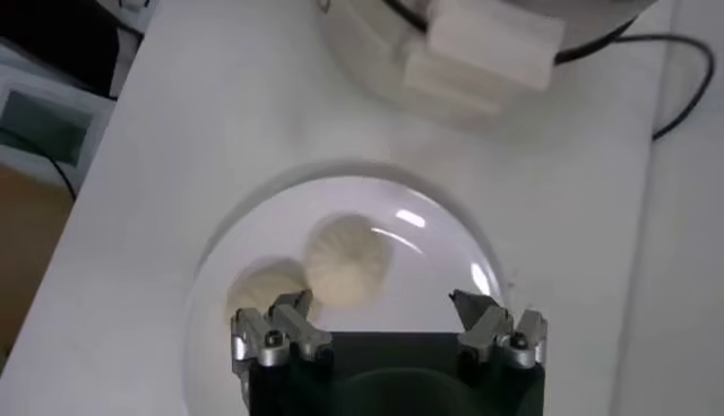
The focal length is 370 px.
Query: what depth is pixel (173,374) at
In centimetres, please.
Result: 33.8 cm.
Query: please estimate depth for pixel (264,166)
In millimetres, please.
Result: 377 mm.
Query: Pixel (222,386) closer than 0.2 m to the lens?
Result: No.
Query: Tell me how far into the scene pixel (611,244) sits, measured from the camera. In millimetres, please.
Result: 434 mm.
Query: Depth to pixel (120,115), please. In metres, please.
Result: 0.358 m.
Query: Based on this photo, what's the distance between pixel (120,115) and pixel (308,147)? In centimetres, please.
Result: 18.3 cm.
